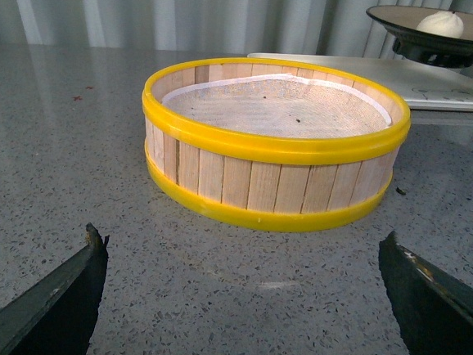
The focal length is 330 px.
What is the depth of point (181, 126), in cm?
21.1
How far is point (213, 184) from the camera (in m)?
0.22
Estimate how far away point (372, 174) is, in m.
0.22
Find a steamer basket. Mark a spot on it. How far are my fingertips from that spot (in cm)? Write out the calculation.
Where the fingertips would meet: at (239, 251), depth ≈ 10.2 cm
Steamer basket: at (252, 181), depth ≈ 20.7 cm
Ahead = object depth − fingertip depth = 20.7 − 10.2 = 10.5 cm
Right of the fingertips ≈ 1.7 cm
Down from the fingertips ≈ -2.2 cm
Total distance = √(ahead² + right² + down²) = √(10.5² + 1.7² + (-2.2)²) = 10.9 cm
